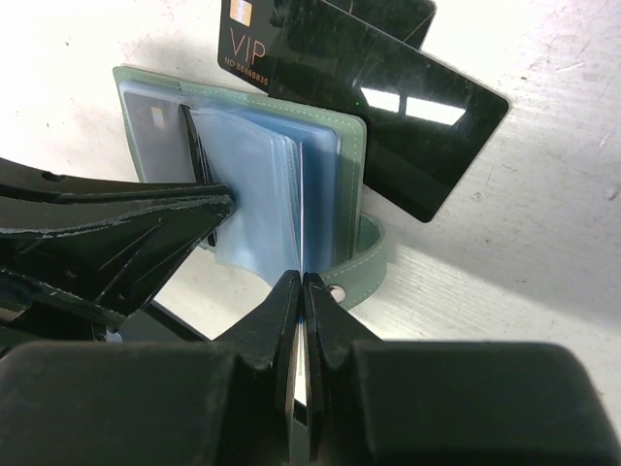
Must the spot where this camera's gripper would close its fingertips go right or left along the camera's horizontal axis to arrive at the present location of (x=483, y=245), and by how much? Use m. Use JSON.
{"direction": "right", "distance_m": 0.067}

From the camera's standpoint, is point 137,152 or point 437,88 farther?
point 137,152

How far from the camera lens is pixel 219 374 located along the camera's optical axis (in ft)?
0.10

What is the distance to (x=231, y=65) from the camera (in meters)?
0.17

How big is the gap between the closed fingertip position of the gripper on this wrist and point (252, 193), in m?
0.06

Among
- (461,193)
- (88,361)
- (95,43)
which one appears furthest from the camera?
(95,43)

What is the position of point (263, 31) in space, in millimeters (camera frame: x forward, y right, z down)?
(150, -18, -79)

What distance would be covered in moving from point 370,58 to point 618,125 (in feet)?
0.25

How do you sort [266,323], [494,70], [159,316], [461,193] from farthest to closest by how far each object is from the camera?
1. [159,316]
2. [461,193]
3. [494,70]
4. [266,323]

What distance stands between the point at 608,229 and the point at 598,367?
57 millimetres

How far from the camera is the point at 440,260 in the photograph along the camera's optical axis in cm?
15.4

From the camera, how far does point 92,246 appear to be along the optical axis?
0.17 meters

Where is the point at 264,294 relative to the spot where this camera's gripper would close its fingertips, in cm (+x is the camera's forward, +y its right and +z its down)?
(9.1, -2.5, 2.1)

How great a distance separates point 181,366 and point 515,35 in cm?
12.0

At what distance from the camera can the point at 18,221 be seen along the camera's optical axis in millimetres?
141

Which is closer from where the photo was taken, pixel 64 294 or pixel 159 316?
pixel 64 294

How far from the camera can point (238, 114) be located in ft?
0.55

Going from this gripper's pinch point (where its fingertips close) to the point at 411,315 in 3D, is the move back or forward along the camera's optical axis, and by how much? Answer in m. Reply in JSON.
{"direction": "forward", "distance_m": 0.028}

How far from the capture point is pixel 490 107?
116mm

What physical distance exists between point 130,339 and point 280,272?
1.090 feet

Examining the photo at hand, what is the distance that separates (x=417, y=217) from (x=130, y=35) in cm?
17.3

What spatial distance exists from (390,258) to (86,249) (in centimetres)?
13.3

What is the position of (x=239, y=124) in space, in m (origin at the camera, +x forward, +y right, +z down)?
(0.166, -0.030, -0.047)

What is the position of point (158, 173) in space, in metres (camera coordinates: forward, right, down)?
(0.222, -0.087, -0.034)

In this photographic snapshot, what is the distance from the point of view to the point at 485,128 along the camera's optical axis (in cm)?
12.0

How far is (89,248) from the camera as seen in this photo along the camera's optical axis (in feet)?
0.55

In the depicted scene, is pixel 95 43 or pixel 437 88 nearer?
pixel 437 88
